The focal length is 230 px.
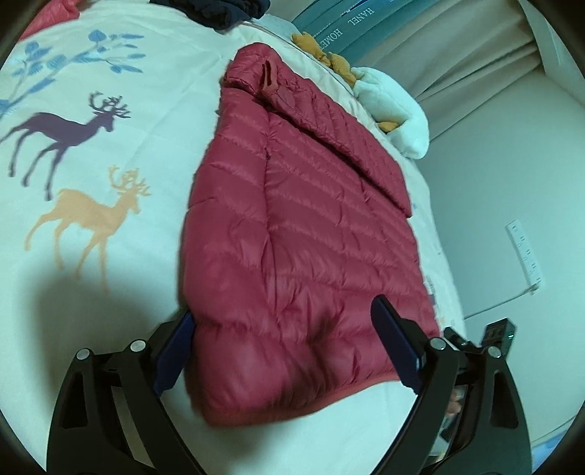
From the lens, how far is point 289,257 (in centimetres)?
14.2

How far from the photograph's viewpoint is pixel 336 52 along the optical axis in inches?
40.01

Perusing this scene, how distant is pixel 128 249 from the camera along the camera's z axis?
3.84 inches

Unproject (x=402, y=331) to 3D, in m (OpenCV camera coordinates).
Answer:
(0.047, 0.039, 0.080)

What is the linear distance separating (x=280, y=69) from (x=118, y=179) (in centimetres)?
25.9

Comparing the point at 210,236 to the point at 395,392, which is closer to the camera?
the point at 210,236

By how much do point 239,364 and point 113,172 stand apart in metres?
0.132

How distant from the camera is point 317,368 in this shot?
113 mm

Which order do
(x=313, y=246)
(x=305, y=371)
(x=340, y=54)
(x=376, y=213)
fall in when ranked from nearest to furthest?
(x=305, y=371) < (x=313, y=246) < (x=376, y=213) < (x=340, y=54)

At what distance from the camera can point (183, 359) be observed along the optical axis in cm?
8.0

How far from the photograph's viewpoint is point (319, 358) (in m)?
0.118

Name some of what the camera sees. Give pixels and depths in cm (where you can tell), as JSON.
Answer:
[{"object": "deer-print bed sheet", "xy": [91, 292]}, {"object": "white plush toy", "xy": [395, 113], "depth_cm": 76.0}, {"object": "power strip", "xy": [527, 256]}]

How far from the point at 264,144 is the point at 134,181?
0.127 meters

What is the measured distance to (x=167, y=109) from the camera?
0.162m

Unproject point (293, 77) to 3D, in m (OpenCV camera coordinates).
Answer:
(0.005, -0.226, 0.260)

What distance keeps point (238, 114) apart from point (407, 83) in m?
1.530

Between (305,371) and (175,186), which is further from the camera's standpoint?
(175,186)

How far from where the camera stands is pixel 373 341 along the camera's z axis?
14.7cm
